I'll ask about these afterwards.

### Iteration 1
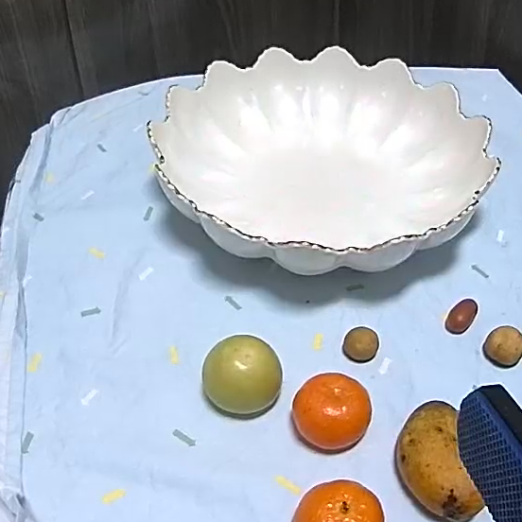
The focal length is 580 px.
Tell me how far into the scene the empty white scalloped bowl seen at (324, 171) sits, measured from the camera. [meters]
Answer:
Looks like 0.515 meters.

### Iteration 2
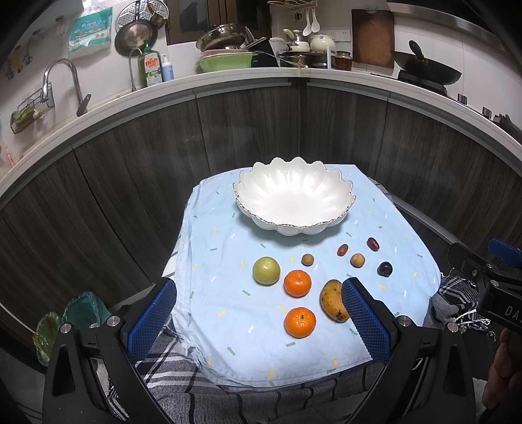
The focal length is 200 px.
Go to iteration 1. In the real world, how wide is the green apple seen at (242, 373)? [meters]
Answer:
My estimate is 0.047 meters.
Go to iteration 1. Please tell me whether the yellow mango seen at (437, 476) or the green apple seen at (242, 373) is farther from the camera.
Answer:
The green apple, it's more distant.
